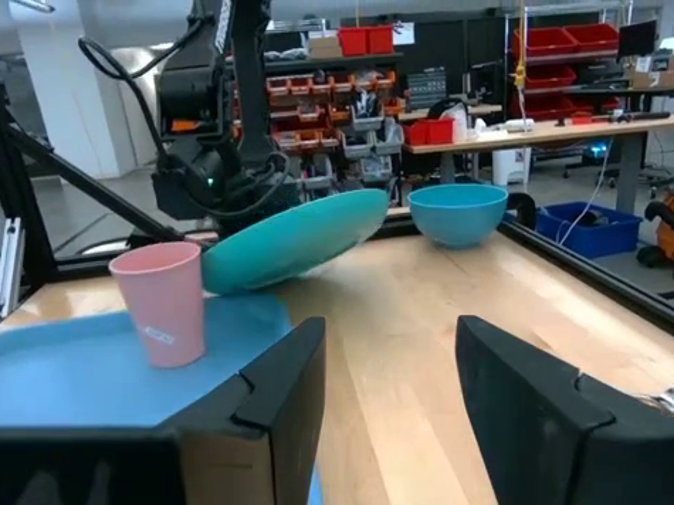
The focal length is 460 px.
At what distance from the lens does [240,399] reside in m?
0.07

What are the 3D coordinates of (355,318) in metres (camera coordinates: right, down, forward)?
(0.021, 0.074, 0.516)

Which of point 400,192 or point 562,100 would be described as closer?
point 400,192

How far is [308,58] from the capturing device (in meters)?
2.22

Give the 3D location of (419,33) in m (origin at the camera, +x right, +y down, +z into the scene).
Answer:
(0.786, -2.086, 4.340)

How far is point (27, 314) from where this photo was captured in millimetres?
603

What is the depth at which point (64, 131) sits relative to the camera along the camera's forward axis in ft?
15.95

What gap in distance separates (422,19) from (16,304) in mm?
4506

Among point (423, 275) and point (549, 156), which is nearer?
point (423, 275)

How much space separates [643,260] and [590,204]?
522 millimetres

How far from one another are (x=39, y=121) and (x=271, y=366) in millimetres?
5807

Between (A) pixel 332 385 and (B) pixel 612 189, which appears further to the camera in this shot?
(B) pixel 612 189

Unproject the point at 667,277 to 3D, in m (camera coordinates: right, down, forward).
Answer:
(1.754, 0.132, 2.374)

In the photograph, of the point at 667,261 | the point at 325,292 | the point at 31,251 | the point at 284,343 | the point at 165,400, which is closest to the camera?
the point at 284,343

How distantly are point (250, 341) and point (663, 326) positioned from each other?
411mm

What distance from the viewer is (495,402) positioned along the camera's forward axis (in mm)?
83

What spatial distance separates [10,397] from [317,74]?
2103 millimetres

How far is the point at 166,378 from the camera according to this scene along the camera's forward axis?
1.419 feet

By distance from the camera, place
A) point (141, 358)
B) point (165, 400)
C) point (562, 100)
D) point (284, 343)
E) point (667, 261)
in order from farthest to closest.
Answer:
point (562, 100) → point (667, 261) → point (141, 358) → point (165, 400) → point (284, 343)

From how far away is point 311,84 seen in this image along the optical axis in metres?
2.24

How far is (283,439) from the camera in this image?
6.4cm

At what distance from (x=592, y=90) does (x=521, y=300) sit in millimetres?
3577

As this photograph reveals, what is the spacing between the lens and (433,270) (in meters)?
0.62
